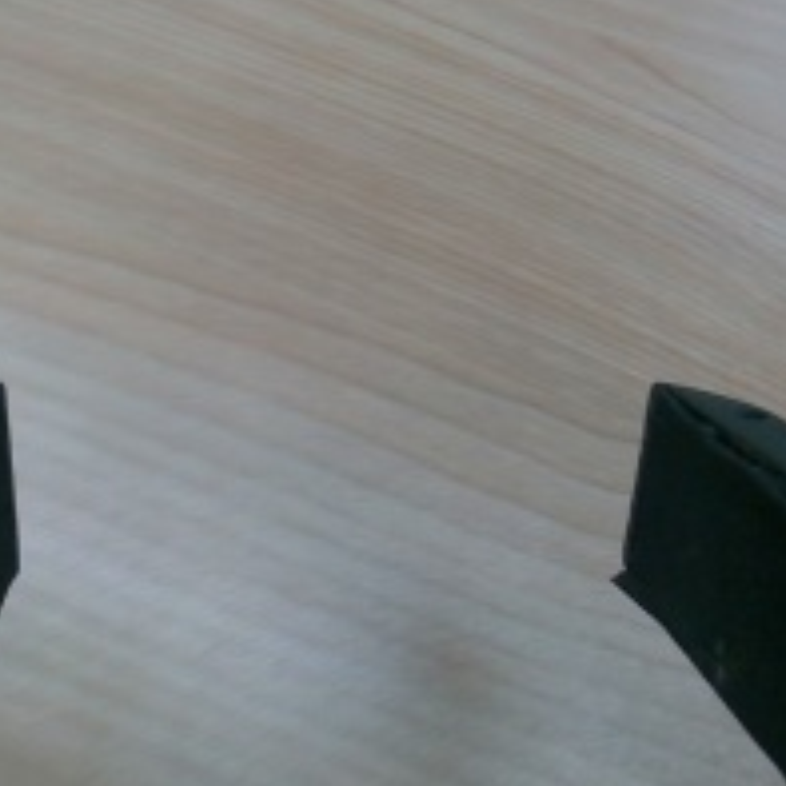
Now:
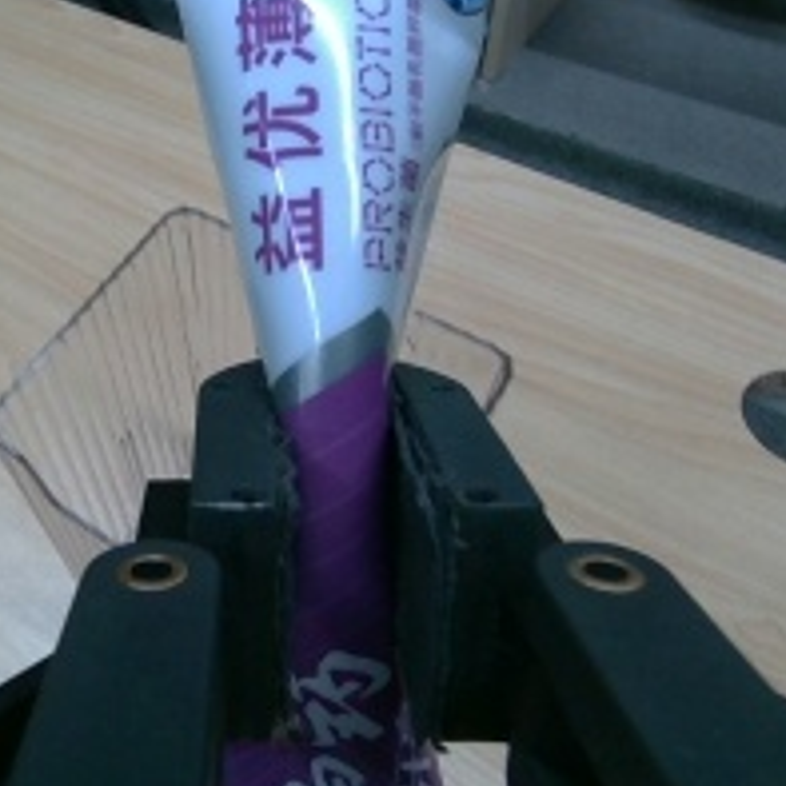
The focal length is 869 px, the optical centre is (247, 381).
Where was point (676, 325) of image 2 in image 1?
out of view
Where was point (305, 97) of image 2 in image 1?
moved
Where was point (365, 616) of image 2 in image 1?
moved
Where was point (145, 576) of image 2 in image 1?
on the gripper
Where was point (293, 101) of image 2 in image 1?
moved
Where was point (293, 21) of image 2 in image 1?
moved
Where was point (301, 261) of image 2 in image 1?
moved
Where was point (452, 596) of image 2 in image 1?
on the gripper
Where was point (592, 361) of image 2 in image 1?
out of view
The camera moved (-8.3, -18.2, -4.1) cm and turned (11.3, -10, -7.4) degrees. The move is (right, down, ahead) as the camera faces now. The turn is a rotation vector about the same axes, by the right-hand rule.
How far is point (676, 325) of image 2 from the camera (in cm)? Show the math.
Match in image 1: out of view, so can't triangulate
Estimated depth ≈ 37.2 cm
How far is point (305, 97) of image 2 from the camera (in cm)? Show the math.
Match in image 1: it moved, so can't triangulate
Estimated depth ≈ 8.4 cm
